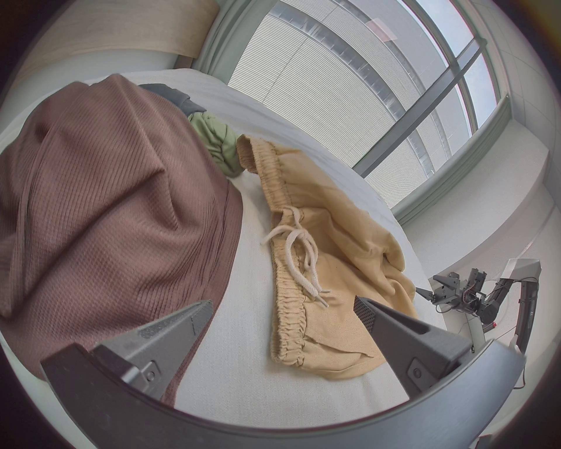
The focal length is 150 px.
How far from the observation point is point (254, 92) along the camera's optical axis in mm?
855

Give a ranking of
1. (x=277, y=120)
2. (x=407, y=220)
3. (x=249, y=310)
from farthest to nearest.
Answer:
(x=407, y=220)
(x=277, y=120)
(x=249, y=310)

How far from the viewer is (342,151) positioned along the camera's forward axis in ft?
4.112

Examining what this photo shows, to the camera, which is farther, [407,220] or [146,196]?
[407,220]

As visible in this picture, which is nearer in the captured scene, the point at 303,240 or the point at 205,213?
the point at 205,213

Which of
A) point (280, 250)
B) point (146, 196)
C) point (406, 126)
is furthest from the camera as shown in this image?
point (406, 126)

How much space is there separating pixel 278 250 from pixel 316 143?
3.044 feet

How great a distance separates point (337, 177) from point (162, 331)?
64.4cm

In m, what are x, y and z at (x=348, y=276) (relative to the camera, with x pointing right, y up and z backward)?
(0.101, -0.077, -0.205)

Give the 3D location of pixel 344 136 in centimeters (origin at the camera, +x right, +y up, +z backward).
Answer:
(56.2, 76.8, -114.2)

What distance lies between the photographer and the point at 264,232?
0.186 meters

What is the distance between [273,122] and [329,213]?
1.884ft

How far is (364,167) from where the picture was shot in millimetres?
1265

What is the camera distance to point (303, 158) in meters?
0.174

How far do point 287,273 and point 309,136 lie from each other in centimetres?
105.4

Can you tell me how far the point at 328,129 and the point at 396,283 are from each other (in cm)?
125.1

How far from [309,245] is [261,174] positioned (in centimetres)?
10.3

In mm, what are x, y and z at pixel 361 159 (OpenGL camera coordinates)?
(792, 633, -1292)

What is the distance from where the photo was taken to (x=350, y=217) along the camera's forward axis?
16.8cm

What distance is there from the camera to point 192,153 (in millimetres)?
146

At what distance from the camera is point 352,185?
69.2cm

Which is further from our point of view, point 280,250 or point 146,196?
point 280,250

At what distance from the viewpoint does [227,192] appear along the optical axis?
18.0 centimetres
